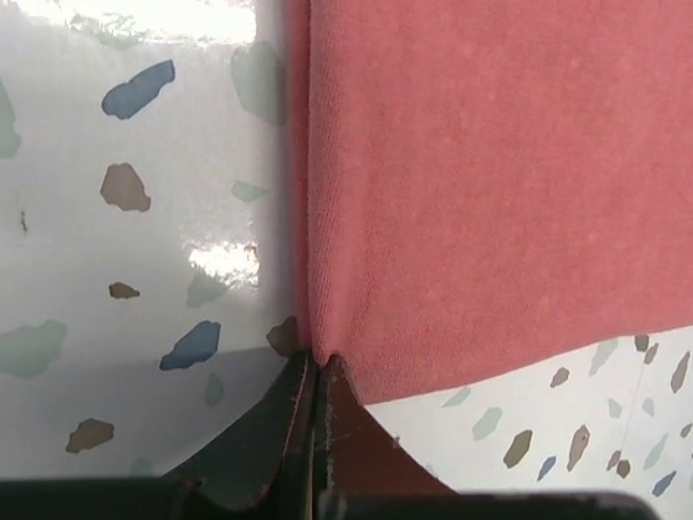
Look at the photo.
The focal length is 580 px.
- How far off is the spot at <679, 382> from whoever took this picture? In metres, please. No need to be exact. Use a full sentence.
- The spot at <679, 382> appears at a camera distance of 0.27 metres.
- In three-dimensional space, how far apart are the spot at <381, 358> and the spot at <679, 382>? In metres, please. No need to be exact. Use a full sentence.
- The actual distance between the spot at <381, 358> and the spot at <679, 382> is close to 0.19 metres.
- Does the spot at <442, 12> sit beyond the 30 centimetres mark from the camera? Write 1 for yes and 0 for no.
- 0
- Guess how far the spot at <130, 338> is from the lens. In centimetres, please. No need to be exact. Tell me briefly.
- The spot at <130, 338> is at a depth of 13 centimetres.
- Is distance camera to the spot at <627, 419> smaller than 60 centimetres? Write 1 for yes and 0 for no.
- 1
